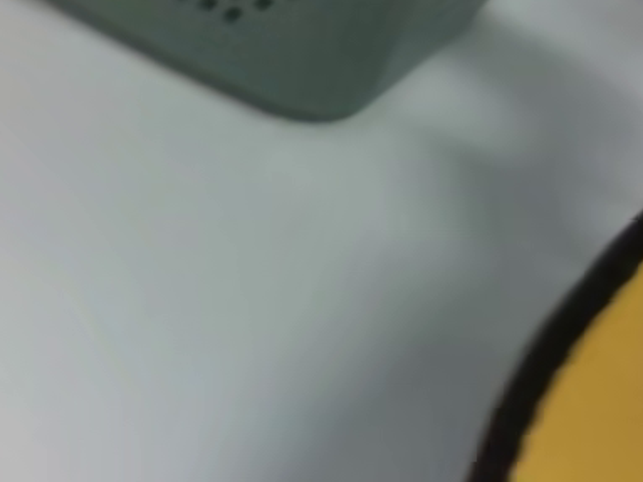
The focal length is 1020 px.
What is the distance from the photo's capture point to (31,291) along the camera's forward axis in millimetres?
298

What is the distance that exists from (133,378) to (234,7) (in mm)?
153

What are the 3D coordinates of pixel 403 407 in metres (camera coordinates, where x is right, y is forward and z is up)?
(0.025, 0.311, -0.051)

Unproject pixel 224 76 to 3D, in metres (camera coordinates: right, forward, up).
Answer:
(-0.037, 0.394, 0.063)

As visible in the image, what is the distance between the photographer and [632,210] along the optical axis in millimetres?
424

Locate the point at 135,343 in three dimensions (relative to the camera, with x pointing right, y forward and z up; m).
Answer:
(-0.055, 0.296, -0.030)

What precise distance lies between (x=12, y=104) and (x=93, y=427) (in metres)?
0.137

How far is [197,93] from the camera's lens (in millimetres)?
392

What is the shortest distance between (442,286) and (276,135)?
8.8cm

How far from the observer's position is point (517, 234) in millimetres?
391

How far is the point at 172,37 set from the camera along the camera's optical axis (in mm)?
391

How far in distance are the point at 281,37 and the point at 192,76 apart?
4.4 centimetres

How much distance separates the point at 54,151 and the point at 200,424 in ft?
0.383

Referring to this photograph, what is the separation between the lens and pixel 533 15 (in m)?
0.520

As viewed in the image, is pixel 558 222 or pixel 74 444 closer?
pixel 74 444

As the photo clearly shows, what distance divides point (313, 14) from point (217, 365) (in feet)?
0.451

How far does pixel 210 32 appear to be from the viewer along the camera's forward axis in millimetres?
384

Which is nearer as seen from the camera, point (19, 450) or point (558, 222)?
point (19, 450)

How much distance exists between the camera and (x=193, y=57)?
394 mm

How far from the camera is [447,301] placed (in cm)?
35.1

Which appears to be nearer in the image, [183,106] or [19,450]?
[19,450]
